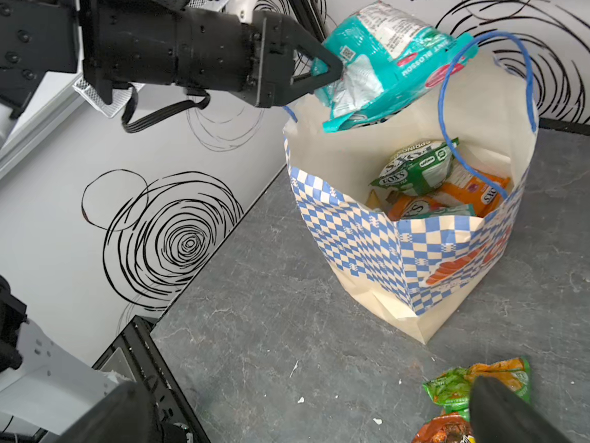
Say the paper bag at <387, 255> is blown rightward. Does it drift toward the middle or the edge of the image?
The edge
Would pulling the teal snack pkt at <392, 57> to the left bring it closer to the centre of the photo?
Yes
Sorting detections by x descending, would the teal snack pkt at <392, 57> come before or after an object sitting exactly at the image centre?
Before
